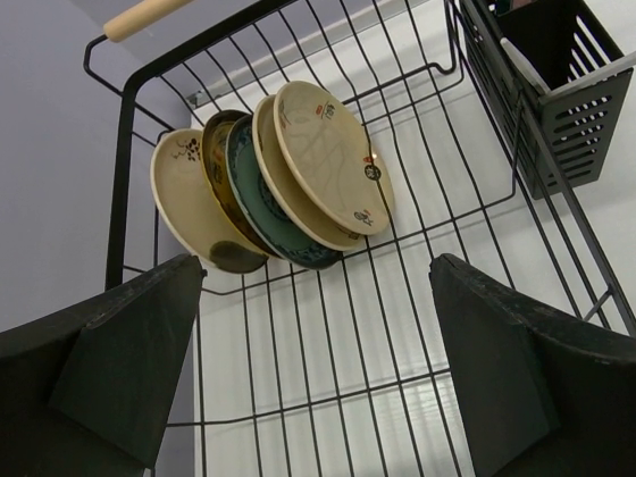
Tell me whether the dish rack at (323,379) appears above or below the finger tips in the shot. In the shot, the dish rack at (323,379) is below the finger tips.
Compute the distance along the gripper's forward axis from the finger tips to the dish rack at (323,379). I'd say 4.8 cm.
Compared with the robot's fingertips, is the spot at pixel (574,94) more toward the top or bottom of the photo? The spot at pixel (574,94) is closer to the top edge than the robot's fingertips.
